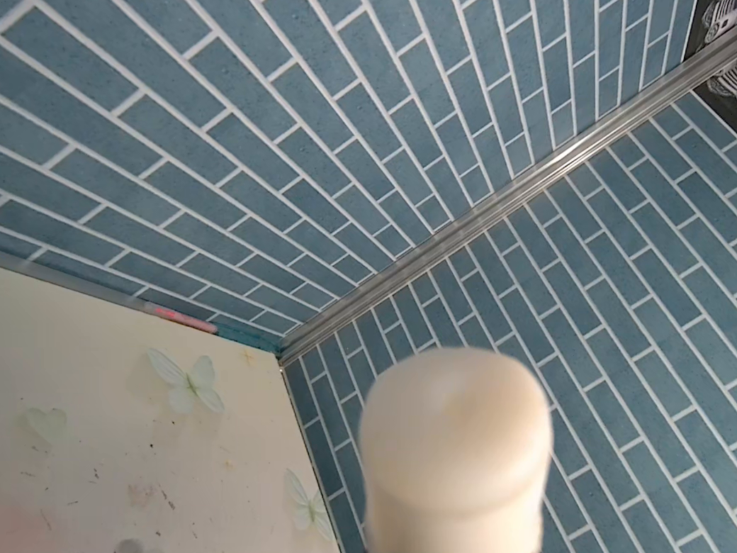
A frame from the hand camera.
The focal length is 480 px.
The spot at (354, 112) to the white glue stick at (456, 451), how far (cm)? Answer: 55.1 cm
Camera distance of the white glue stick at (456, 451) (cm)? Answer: 5.1 cm
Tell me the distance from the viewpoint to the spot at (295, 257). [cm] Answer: 73.4 cm
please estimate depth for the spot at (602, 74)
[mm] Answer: 664 mm
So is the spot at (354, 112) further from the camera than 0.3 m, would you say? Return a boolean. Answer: True
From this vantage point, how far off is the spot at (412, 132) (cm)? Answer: 62.1 cm
